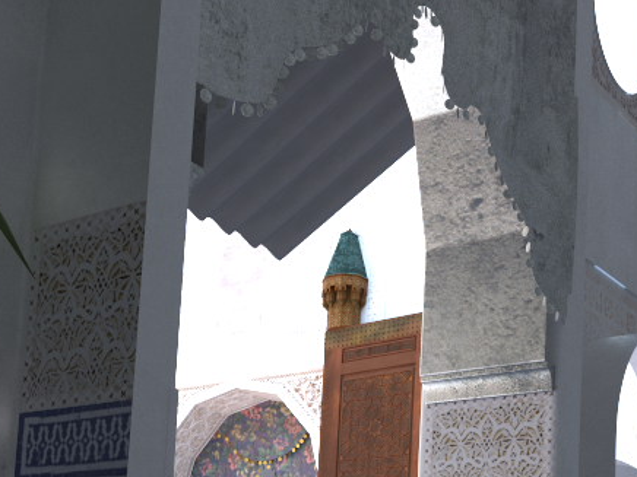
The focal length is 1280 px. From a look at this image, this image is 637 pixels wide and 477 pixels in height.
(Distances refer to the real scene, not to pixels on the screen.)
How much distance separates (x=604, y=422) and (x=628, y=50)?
2.58m

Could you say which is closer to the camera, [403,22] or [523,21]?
[403,22]

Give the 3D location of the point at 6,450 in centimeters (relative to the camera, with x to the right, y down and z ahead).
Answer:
(-42, 27, 167)

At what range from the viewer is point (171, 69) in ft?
5.34

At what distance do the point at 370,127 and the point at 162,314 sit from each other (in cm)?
184

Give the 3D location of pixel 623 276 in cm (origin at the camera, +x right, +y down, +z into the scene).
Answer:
(79, 11, 355)

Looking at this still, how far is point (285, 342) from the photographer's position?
580 centimetres

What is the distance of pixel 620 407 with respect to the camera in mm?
4829

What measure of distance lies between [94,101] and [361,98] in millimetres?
1490

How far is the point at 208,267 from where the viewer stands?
620 cm

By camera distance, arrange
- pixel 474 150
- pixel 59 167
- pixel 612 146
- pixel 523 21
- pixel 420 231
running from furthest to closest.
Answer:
pixel 420 231 > pixel 612 146 > pixel 474 150 > pixel 523 21 > pixel 59 167

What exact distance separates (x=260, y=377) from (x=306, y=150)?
2.70 metres

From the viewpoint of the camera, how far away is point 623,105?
3.70m

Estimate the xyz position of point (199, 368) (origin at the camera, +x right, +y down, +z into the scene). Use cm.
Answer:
(-55, 59, 602)

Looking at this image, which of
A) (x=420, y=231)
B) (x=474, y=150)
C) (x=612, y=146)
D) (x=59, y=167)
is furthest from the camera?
(x=420, y=231)

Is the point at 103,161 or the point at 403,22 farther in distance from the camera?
the point at 403,22

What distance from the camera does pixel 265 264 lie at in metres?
6.01

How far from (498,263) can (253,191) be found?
35.7 inches

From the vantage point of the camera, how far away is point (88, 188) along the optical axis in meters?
1.74

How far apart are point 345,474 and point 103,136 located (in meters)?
3.73

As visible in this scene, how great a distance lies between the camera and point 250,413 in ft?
20.1

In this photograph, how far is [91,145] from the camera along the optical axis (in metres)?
1.76

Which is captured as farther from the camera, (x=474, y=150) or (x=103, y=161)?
(x=474, y=150)
